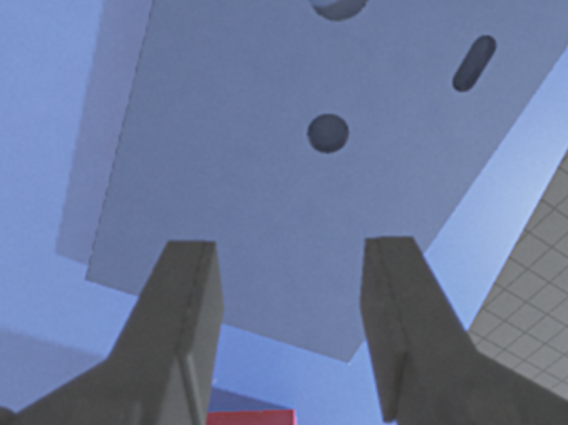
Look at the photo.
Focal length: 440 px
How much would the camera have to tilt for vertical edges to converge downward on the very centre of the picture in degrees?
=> 30 degrees
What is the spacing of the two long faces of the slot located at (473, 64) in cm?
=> 0.8 cm
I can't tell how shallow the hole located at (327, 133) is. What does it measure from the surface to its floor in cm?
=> 0.8 cm
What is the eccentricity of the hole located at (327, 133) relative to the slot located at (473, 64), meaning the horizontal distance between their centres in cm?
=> 5.0 cm
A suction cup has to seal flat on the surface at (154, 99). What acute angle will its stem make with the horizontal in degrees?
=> 90 degrees
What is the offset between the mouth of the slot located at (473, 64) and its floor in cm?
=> 0.6 cm
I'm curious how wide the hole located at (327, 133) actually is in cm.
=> 1.4 cm
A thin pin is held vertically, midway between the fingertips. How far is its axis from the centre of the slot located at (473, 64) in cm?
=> 6.0 cm
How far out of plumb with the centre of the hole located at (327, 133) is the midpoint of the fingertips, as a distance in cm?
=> 1.1 cm
